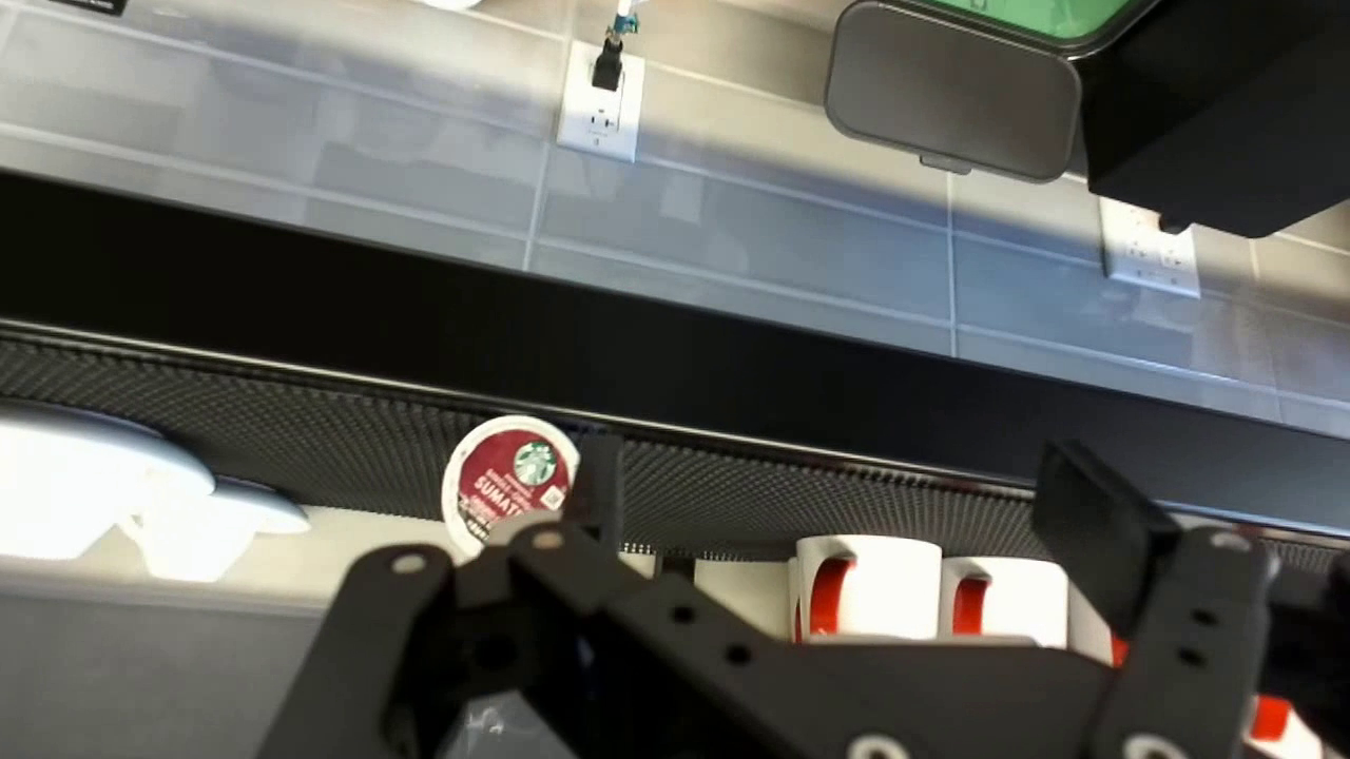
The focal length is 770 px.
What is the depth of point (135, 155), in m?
0.561
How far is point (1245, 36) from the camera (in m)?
0.539
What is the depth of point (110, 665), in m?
0.482
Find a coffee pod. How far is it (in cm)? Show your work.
Position in the image: (503, 474)
Edges: (442, 505), (571, 443)
Apparent size = √((571 - 442)² + (505 - 443)²) = 143 px
Actual size ≈ 4.8 cm
Distance from the camera = focal length × actual size / apparent size = 770 × 4.8 / 143 = 25.8 cm
